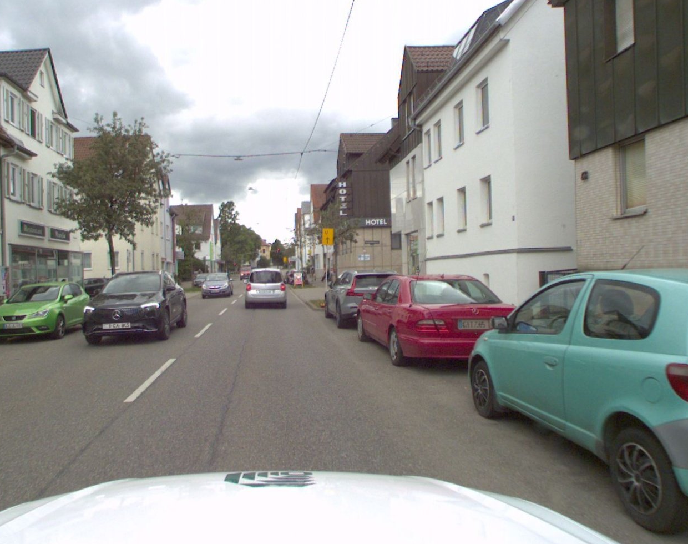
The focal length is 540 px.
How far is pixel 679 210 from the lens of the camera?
29.9ft

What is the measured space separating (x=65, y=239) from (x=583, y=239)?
21.5 m

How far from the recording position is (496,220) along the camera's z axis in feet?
51.6

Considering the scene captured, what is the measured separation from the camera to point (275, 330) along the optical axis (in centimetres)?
1360

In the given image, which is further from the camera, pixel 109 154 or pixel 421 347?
pixel 109 154

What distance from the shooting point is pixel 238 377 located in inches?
294

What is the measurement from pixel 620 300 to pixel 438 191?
1651 centimetres

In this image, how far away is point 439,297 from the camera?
28.3ft

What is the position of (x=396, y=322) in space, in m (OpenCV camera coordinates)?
(0.73, 0.76, 8.42)

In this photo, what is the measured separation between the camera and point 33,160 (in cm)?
2044

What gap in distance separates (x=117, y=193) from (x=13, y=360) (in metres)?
11.3

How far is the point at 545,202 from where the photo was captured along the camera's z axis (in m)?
14.6

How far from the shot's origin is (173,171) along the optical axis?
22545mm

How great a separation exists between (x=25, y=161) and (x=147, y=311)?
12644mm

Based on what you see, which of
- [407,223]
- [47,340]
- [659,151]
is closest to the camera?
[659,151]

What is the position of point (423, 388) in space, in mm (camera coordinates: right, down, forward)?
(936, 1459, 7093)

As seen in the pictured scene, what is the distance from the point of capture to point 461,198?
736 inches

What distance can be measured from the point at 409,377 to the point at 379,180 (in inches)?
1284

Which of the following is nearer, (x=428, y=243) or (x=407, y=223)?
(x=428, y=243)

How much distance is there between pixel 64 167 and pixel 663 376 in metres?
26.1

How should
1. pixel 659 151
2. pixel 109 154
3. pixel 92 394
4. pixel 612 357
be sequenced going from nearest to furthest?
pixel 612 357, pixel 92 394, pixel 659 151, pixel 109 154

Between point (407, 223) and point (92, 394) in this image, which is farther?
point (407, 223)

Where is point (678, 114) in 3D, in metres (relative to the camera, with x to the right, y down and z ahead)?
(4.92, -2.36, 9.00)
